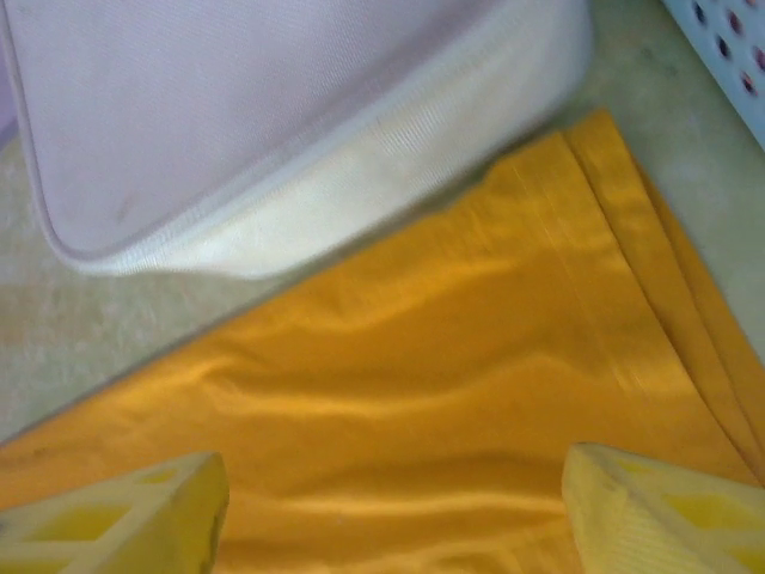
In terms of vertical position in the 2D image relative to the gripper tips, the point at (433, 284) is further up.
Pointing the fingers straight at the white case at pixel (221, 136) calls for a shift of 2.2in to the left and 2.1in up.
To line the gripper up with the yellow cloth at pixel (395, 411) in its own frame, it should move 0.1in to the right and 2.8in down.
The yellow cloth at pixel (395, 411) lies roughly 4.9in from the fingertips.
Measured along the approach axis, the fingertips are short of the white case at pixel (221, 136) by 3.7in.
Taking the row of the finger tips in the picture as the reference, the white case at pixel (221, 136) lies above it.
